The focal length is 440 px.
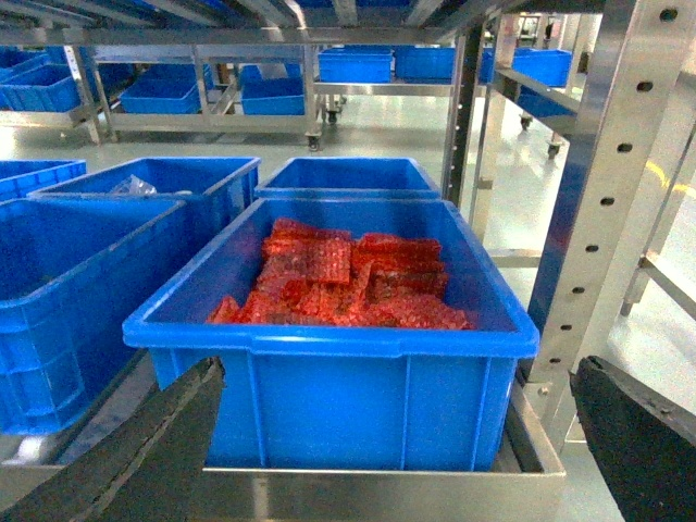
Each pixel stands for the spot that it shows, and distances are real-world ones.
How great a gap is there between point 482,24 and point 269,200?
1.843 feet

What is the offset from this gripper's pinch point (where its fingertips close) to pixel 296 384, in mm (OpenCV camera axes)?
(-58, 74, 273)

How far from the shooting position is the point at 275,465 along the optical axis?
1.387 feet

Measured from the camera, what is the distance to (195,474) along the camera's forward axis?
0.087m

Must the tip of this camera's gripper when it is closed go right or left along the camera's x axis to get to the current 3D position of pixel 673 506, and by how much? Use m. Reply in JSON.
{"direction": "right", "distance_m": 0.046}

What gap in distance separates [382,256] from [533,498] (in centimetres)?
39.8

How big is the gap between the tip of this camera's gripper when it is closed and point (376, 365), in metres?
0.267

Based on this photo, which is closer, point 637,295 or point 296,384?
point 296,384

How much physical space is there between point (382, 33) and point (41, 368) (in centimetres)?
94.4

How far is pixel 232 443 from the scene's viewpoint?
0.409m

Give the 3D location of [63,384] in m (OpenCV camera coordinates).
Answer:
(-0.313, 0.123, 0.470)

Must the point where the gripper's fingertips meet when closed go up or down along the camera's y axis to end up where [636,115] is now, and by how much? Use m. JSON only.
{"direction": "up", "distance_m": 0.149}

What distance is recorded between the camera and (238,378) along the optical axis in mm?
376

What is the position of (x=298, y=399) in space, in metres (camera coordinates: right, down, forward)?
(-0.049, 0.113, 0.381)

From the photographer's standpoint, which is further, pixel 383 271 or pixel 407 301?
pixel 383 271

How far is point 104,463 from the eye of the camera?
0.066 m

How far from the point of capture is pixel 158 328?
359 millimetres

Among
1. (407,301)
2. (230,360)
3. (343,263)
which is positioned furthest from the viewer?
(343,263)

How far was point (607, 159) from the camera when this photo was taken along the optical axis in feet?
1.224

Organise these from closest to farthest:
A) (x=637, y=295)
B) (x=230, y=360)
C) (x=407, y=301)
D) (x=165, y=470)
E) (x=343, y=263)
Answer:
(x=165, y=470), (x=230, y=360), (x=407, y=301), (x=343, y=263), (x=637, y=295)

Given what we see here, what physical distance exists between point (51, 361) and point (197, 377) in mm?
466

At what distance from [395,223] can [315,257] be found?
0.592 ft

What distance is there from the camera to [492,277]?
460 millimetres

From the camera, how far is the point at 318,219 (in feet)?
2.607

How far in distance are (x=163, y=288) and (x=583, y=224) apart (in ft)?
1.327

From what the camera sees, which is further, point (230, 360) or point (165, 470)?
point (230, 360)

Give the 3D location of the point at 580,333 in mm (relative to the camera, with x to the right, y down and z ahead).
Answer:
(245, 68, 472)
